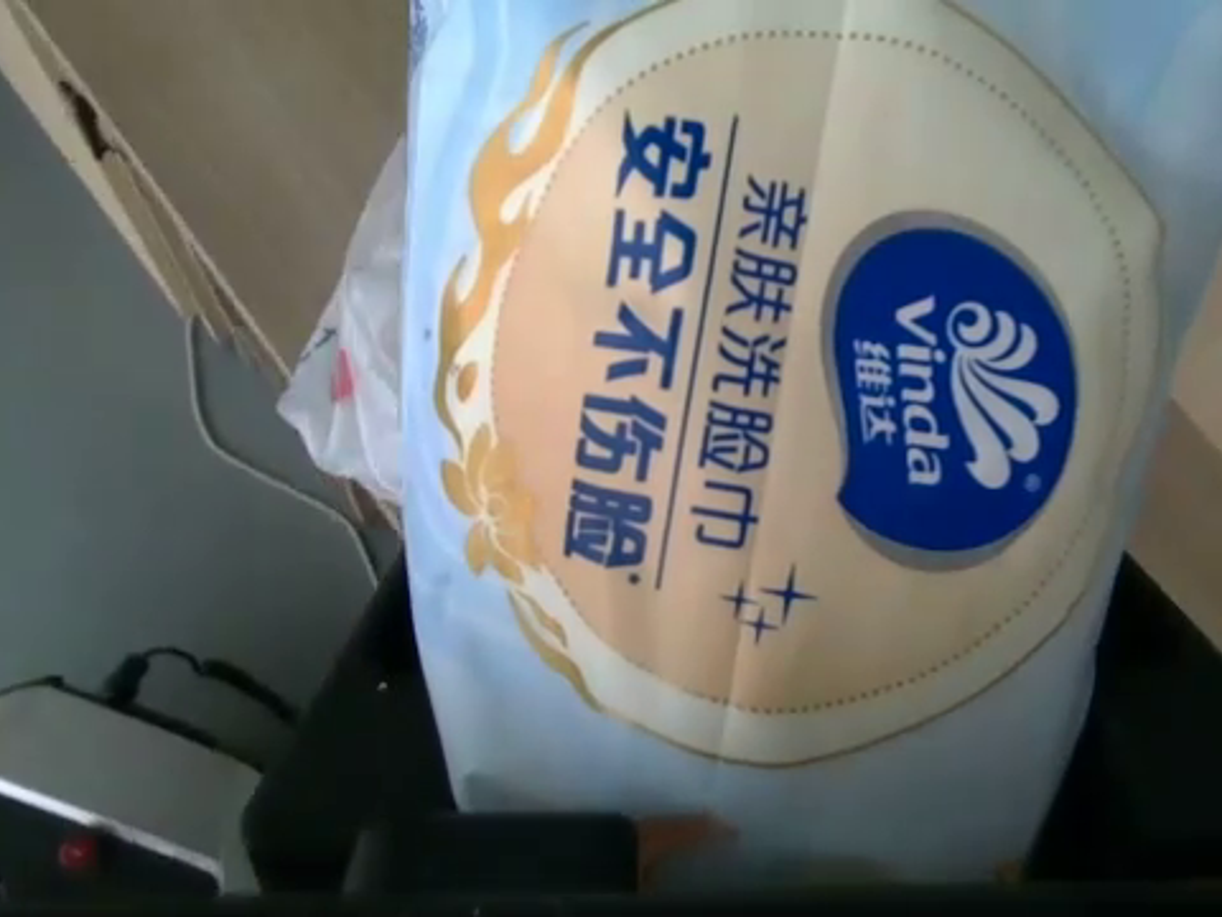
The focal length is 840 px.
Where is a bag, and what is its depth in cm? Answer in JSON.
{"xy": [818, 233], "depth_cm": 6.1}
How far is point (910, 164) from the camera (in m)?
0.061
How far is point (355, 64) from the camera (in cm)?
51.8
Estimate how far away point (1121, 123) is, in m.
0.063
